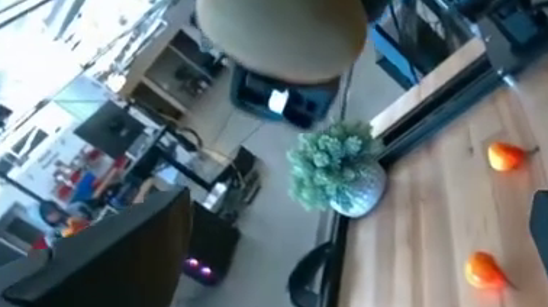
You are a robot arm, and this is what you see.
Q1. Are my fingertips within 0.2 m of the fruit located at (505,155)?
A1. No.

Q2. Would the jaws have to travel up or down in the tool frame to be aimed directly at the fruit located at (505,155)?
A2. Down.

